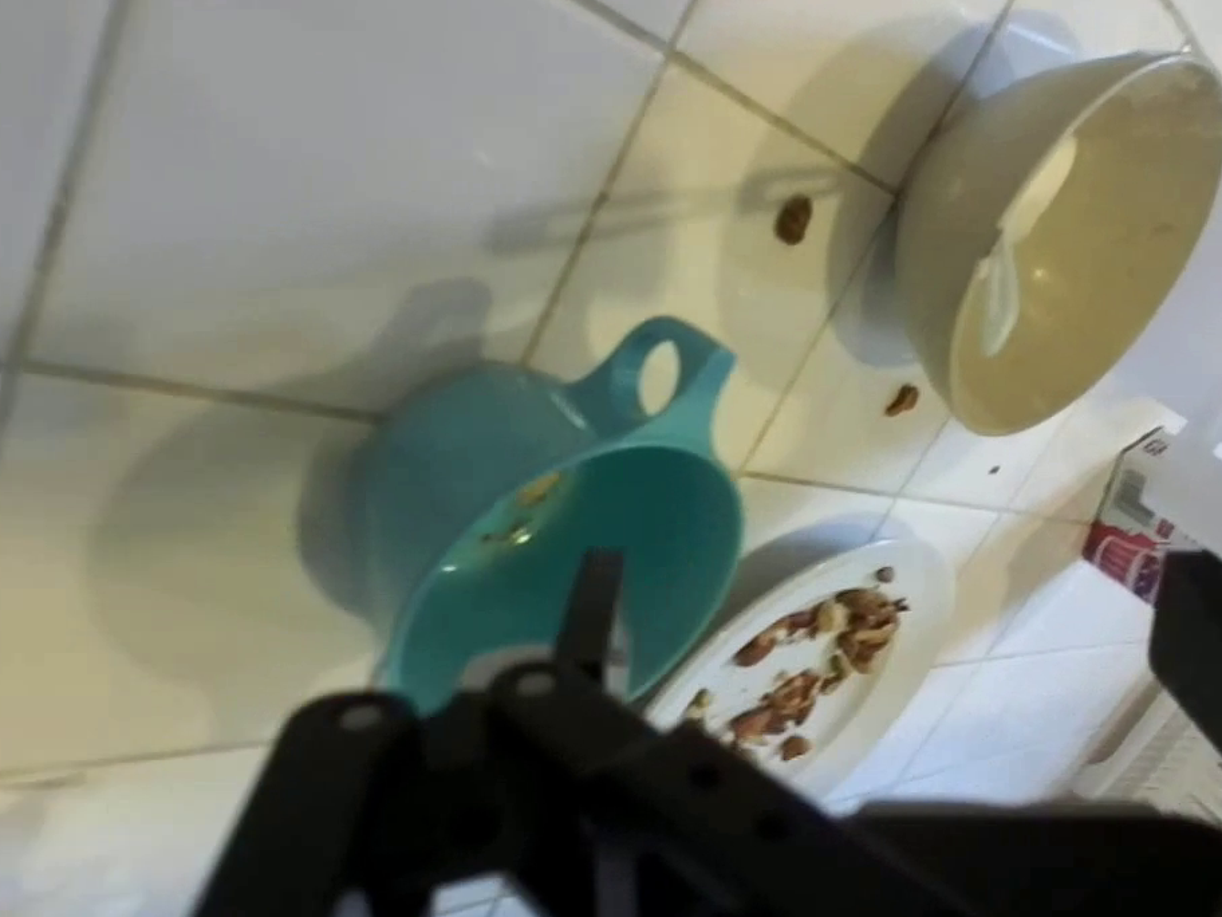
How wide should I open the fingers to get around the beige bowl (centimeters)? Roughly is fine.
=> 11 cm
Based on this photo, what's the distance between the teal cup at 521,472 and the beige bowl at 1045,144 (centimeters)? Roughly is fine.
=> 16 cm
Camera-to-beige bowl range (centimeters)? Roughly is fine.
=> 26 cm
